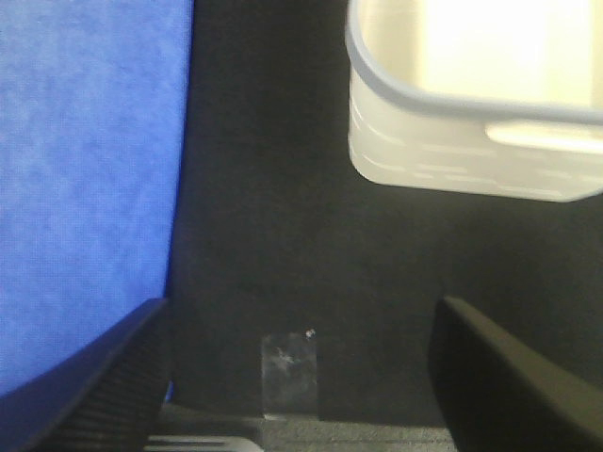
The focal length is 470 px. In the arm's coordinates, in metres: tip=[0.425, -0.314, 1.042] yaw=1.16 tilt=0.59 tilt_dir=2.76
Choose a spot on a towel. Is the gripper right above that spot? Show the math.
Towel: pixel (86, 169)
Spot straight below the gripper: (299, 322)
Offset right in the picture ≈ -0.196 m
Offset up in the picture ≈ 0.137 m
Picture right, in the arm's axes = (cos(yaw), sin(yaw)) = (cos(1.16), sin(1.16)) = (0.399, 0.917)
Picture up, in the arm's axes = (-sin(yaw), cos(yaw)) = (-0.917, 0.399)
Move = offset right × picture right + offset up × picture up = -0.196 × (0.399, 0.917) + 0.137 × (-0.917, 0.399) = (-0.204, -0.125) m
Target = tip + move = (0.425, -0.314) + (-0.204, -0.125) = (0.221, -0.439) m
Length of the move = √((-0.204)² + (-0.125)²) = 0.239 m
Lined up (within 0.02 m)? 0.239 ≥ 0.02, so no
